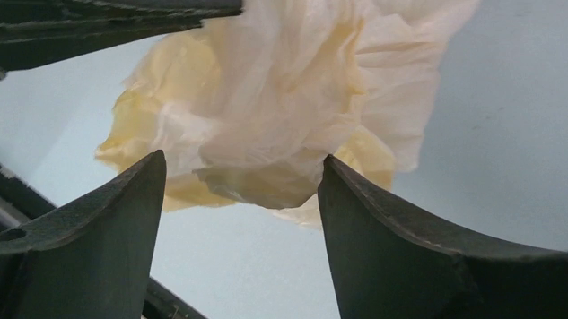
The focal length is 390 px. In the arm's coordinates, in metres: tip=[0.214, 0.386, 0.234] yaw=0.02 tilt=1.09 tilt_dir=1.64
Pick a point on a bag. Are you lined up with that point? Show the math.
Bag: at (263, 108)
Going straight down, the gripper lands at: (239, 164)
Offset right in the picture ≈ 0.009 m
Offset up in the picture ≈ 0.019 m
Picture right, in the arm's axes = (cos(yaw), sin(yaw)) = (cos(0.02), sin(0.02)) = (1.000, 0.020)
Picture up, in the arm's axes = (-sin(yaw), cos(yaw)) = (-0.020, 1.000)
Move = offset right * picture right + offset up * picture up = 0.009 * (1.000, 0.020) + 0.019 * (-0.020, 1.000) = (0.009, 0.019) m
Target = tip + move = (0.214, 0.386) + (0.009, 0.019) = (0.223, 0.405) m
Distance to move = sqrt(0.009^2 + 0.019^2) = 0.021 m
Lined up (within 0.02 m)? 0.021 >= 0.02, so no
